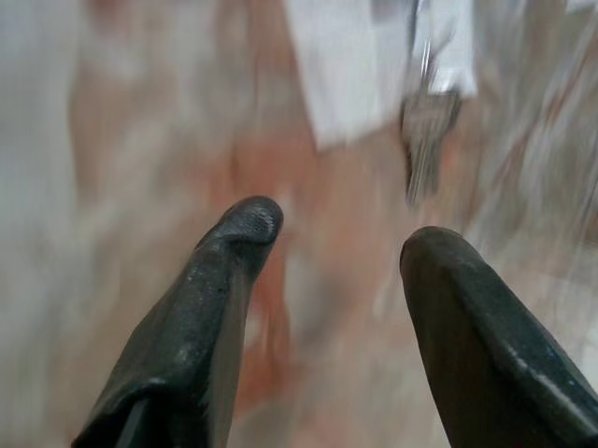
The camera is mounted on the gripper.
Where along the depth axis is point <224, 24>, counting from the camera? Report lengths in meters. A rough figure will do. approx. 0.11 m
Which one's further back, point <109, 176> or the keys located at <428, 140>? the keys located at <428, 140>
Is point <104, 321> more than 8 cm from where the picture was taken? yes
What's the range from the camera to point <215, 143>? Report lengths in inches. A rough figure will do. approx. 5 in
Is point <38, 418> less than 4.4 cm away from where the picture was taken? no
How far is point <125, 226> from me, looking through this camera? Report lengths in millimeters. approx. 106 mm
